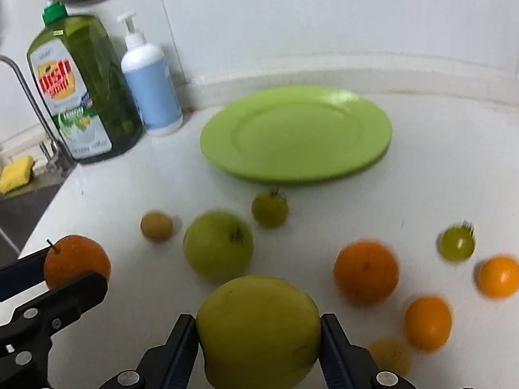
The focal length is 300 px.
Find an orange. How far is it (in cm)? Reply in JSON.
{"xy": [364, 268], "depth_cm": 17.1}
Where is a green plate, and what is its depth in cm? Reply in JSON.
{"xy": [299, 132], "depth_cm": 33.8}
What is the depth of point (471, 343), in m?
0.154
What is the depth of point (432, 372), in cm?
15.0
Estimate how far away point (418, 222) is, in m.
0.228
